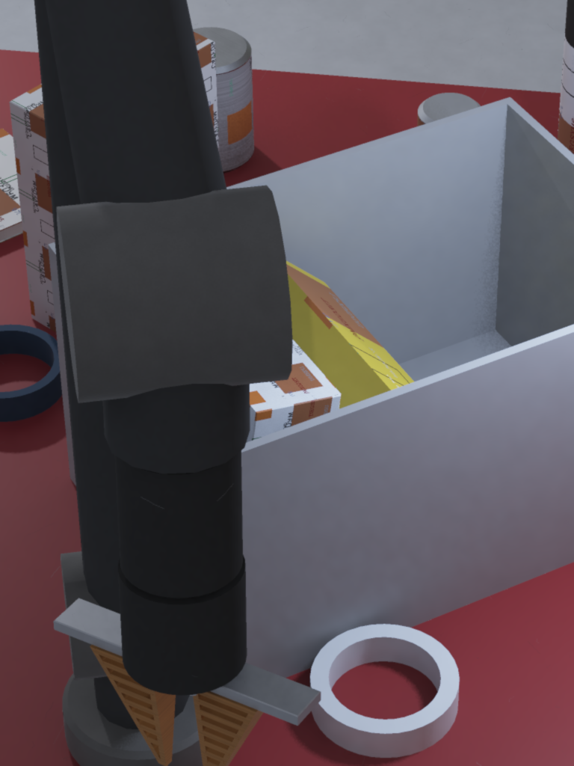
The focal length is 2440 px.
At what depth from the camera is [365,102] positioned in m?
2.235

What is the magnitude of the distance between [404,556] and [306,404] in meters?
0.146

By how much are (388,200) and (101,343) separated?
871 millimetres

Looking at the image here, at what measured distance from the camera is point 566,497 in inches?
67.83

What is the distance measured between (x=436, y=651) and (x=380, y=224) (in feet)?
1.145

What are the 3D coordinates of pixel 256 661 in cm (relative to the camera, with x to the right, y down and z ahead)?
(-2.1, 18.9, 166.2)

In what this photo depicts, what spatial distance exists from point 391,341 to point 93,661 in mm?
477

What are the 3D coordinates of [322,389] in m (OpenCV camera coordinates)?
(0.023, 0.004, 1.612)

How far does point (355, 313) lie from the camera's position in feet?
6.181

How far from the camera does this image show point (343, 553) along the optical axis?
1.640 metres

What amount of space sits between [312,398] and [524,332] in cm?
37.2

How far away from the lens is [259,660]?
5.454 feet

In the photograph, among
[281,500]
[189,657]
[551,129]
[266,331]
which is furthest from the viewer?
[551,129]

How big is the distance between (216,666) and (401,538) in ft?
1.879

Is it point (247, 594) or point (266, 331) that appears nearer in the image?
point (266, 331)

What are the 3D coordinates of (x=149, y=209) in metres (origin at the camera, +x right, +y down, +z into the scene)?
(-0.056, -0.071, 1.000)

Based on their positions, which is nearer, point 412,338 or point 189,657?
point 189,657

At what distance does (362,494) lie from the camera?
5.299 ft

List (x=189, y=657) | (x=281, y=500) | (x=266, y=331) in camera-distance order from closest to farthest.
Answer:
1. (x=266, y=331)
2. (x=189, y=657)
3. (x=281, y=500)

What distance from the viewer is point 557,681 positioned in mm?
1681

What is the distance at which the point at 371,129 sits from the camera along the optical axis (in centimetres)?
220.0

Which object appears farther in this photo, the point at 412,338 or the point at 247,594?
the point at 412,338

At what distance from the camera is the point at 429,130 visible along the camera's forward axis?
1811mm
